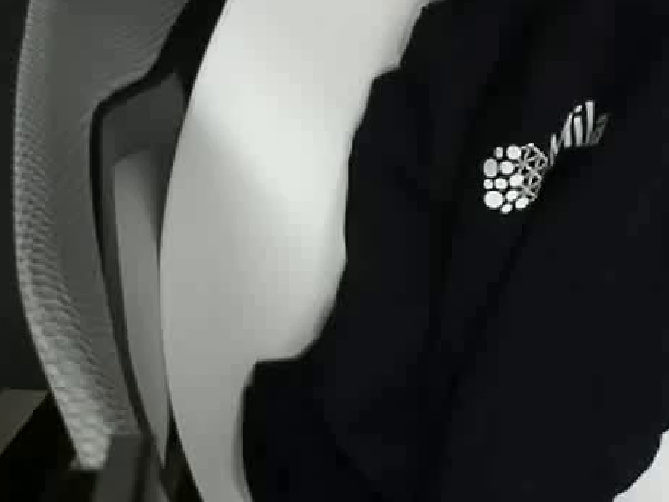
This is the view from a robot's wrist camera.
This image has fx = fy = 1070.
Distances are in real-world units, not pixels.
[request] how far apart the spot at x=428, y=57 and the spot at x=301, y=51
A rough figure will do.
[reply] About 7 centimeters, straight-line.
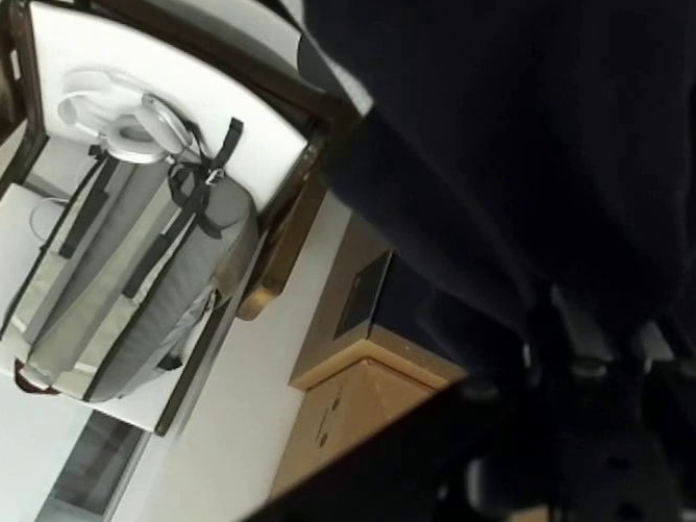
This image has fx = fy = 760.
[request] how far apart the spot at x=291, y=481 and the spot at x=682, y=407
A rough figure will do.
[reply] About 135 centimeters, straight-line.
